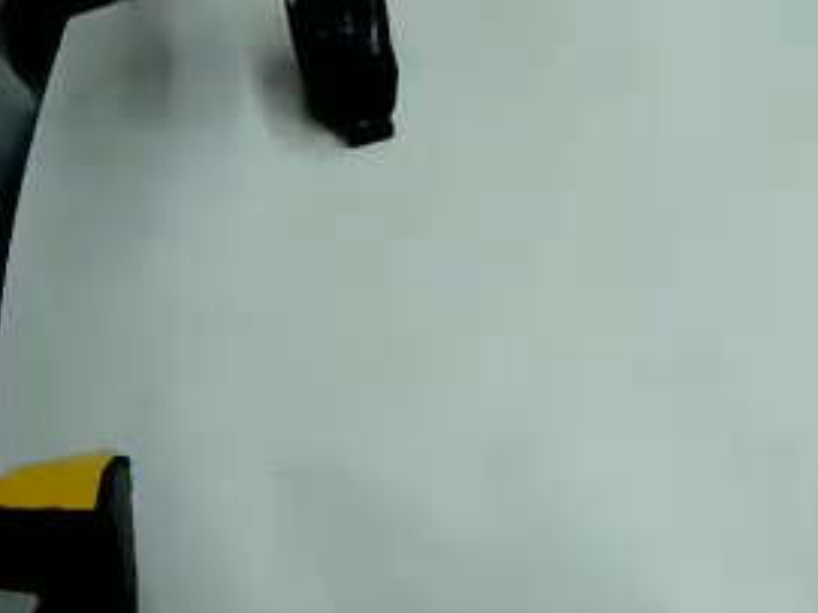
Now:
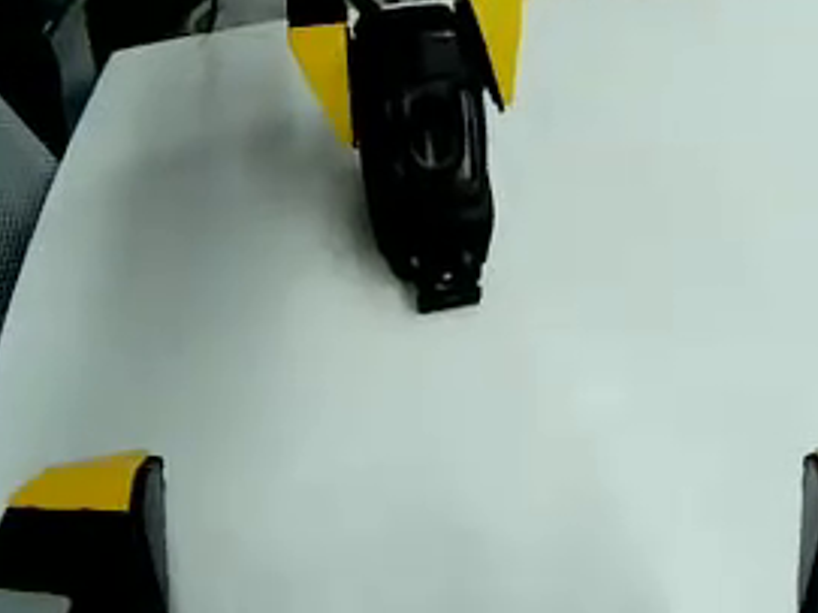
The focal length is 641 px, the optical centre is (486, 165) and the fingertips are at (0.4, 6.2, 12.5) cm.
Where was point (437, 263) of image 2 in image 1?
[357, 115]
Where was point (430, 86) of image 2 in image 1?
out of view
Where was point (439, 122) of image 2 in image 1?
[354, 2]
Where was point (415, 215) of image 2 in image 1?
[338, 69]
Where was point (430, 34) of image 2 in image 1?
out of view
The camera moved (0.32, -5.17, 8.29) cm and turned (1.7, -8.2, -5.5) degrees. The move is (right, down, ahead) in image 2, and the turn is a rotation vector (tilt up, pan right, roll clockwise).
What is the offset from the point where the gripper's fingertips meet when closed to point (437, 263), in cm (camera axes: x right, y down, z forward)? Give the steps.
In image 1: (357, 115)
Lens distortion: small
Corrected for the turn = (357, 115) rotated by (-1.7, 8.2, 5.5) degrees = (455, 127)
Parallax in y = 127 - 263 = -136 px
Pixels from centre = 127 - 165 = -38 px
Depth = (focal length * move down - pixels from centre * move ahead) / parallax = (641 * (-5.17) - (-38) * 8.29) / (-136) = (-3313.97 - (-315.02)) / (-136) = -2998.95 / (-136) = 22.1 cm
Right of the camera = (x - centre x) * depth / focal length = (437 - 486) * 22.1 / 641 = -1.7 cm
Down from the camera = (y - centre y) * depth / focal length = (263 - 165) * 22.1 / 641 = 3.4 cm
Offset = (right, down, depth) - fingertips = (-1.7, 3.4, 22.1) - (0.4, 6.2, 12.5) = (-2.1, -2.8, 9.6) cm
Between the fingers? no
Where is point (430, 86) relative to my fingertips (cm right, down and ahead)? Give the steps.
In image 1: out of view, so can't triangulate
Estimated depth ~ 21.5 cm
Right of the camera = (x - centre x) * depth / focal length = (430 - 486) * 21.5 / 641 = -1.9 cm
Down from the camera = (y - centre y) * depth / focal length = (86 - 165) * 21.5 / 641 = -2.6 cm
Offset = (right, down, depth) - fingertips = (-1.9, -2.6, 21.5) - (0.4, 6.2, 12.5) = (-2.3, -8.8, 9.0) cm
Between the fingers? no
